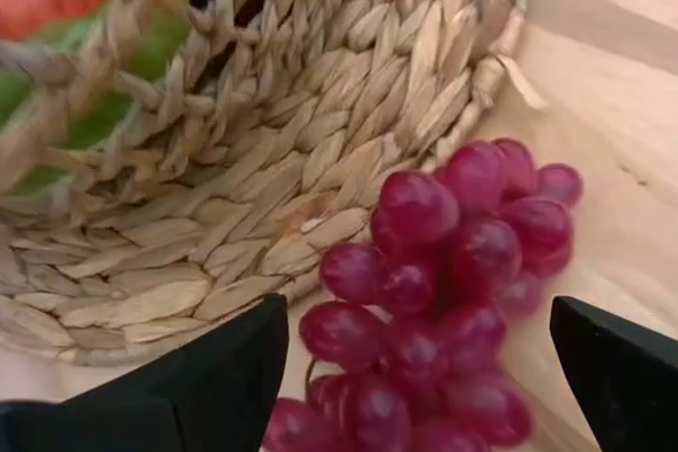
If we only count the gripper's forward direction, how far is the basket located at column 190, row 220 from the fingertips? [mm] 71
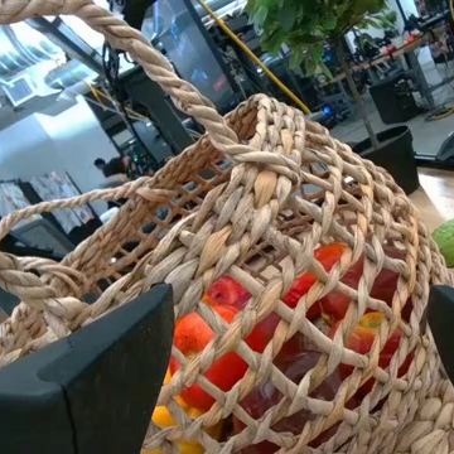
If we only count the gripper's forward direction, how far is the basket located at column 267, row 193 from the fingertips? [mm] 89
